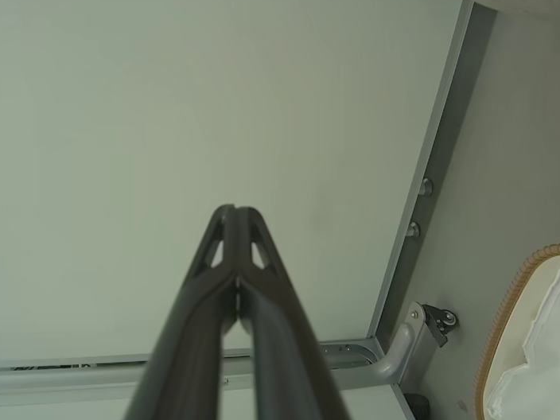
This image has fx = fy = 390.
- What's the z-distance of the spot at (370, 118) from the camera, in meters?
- ~0.676 meters
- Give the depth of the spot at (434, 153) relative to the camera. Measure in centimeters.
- ~81.8 centimeters
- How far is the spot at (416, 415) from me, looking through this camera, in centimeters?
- ~87.6 centimeters
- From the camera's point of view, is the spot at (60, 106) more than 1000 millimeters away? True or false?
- false
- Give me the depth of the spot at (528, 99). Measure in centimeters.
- ~60.0 centimeters
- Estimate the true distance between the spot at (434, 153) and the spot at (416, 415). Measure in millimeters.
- ~545 millimeters
